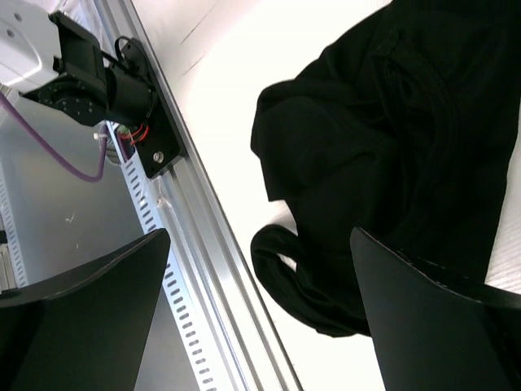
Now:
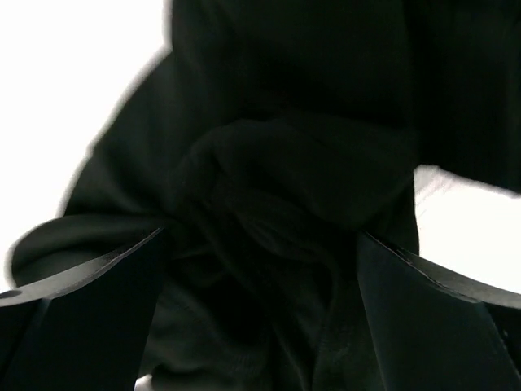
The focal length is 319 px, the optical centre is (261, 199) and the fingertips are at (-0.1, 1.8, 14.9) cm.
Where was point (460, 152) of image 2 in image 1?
out of view
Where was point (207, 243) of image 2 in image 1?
[376, 95]
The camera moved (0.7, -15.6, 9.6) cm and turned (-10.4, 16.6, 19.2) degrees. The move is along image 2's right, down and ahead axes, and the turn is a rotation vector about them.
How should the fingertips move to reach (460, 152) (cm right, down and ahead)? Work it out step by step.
In image 1: out of view, so can't triangulate
Depth ≈ 13.6 cm
Right of the camera = (x − centre x) × depth / focal length = (460 − 261) × 13.6 / 319 = 8.5 cm
Down from the camera = (y − centre y) × depth / focal length = (152 − 199) × 13.6 / 319 = -2.0 cm
From the fingertips = (right, down, depth) − fingertips = (8.5, -2.0, 13.6) − (-0.1, 1.8, 14.9) = (8.6, -3.8, -1.3) cm
Would the fingertips close on that exact spot? no
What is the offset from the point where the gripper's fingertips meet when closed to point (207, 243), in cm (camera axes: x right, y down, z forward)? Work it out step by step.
In image 1: (376, 95)
Lens distortion: small
Without the rotation = (376, 95) rotated by (10.4, -16.6, -19.2) degrees = (235, 14)
Shift in y = 14 − 243 = -229 px
Pixels from centre = 14 − 199 = -185 px
Depth = (focal length × move down − pixels from centre × move ahead) / shift = (319 × (-15.6) − (-185) × 9.6) / (-229) = (-4976.4 − (-1776)) / (-229) = -3200.4 / (-229) = 14.0 cm
Right of the camera = (x − centre x) × depth / focal length = (207 − 261) × 14.0 / 319 = -2.4 cm
Down from the camera = (y − centre y) × depth / focal length = (243 − 199) × 14.0 / 319 = 1.9 cm
From the fingertips = (right, down, depth) − fingertips = (-2.4, 1.9, 14.0) − (-0.1, 1.8, 14.9) = (-2.3, 0.1, -0.9) cm
Would the fingertips close on that exact spot? maybe
